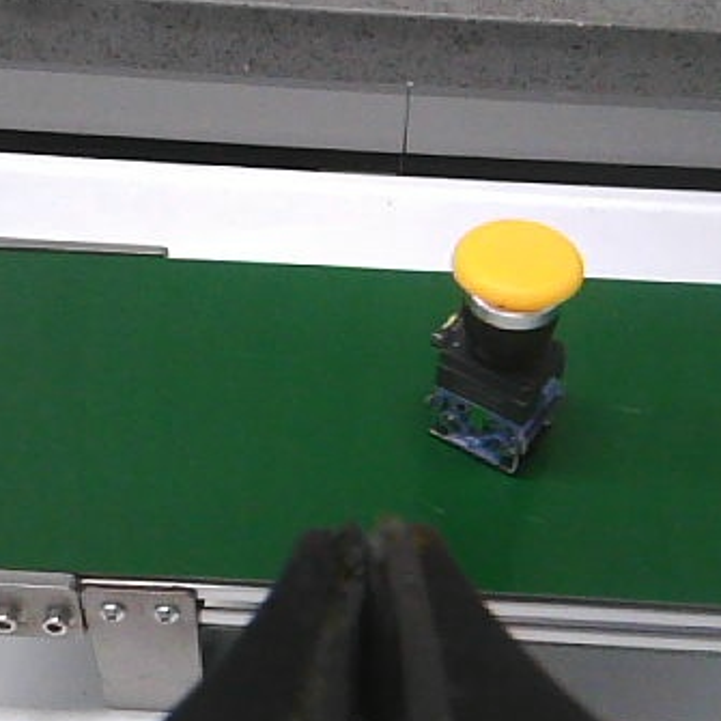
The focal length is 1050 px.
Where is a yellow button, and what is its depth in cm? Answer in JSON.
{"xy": [517, 263], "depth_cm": 31.3}
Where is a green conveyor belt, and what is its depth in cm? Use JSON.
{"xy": [115, 414], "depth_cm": 34.1}
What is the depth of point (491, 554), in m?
0.31
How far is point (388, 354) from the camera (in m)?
0.37
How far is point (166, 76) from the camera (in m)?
0.54
